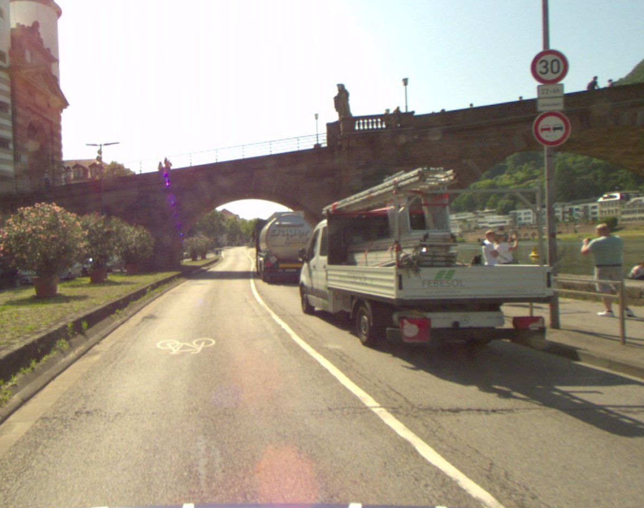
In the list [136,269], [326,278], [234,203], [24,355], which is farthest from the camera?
[234,203]

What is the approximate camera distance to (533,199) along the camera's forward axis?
709 cm

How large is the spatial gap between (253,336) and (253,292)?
11.0 metres

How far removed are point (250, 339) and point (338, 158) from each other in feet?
82.9

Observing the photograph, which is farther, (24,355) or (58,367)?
(58,367)

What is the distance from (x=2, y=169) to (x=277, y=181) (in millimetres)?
18905

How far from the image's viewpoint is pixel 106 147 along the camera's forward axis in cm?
2255

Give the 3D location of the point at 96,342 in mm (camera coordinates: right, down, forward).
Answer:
(-4209, 1656, 8460)

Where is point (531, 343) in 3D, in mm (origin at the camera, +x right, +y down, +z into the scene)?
(2448, 1120, 7121)

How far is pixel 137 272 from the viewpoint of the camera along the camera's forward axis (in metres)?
26.7

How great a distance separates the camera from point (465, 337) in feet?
23.2

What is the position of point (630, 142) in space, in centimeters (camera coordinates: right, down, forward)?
(1929, -736, 3962)

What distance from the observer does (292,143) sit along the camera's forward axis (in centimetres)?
3362

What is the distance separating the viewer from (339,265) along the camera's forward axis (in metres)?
10.0

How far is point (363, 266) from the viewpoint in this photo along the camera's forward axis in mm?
9122

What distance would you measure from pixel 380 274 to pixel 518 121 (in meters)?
29.7

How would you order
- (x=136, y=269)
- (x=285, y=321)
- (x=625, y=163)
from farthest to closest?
(x=625, y=163) → (x=136, y=269) → (x=285, y=321)

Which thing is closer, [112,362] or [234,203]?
[112,362]

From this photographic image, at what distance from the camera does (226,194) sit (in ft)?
109

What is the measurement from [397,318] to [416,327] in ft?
2.43

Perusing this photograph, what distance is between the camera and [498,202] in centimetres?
712

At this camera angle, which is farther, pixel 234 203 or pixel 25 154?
pixel 234 203

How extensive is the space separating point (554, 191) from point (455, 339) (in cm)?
225
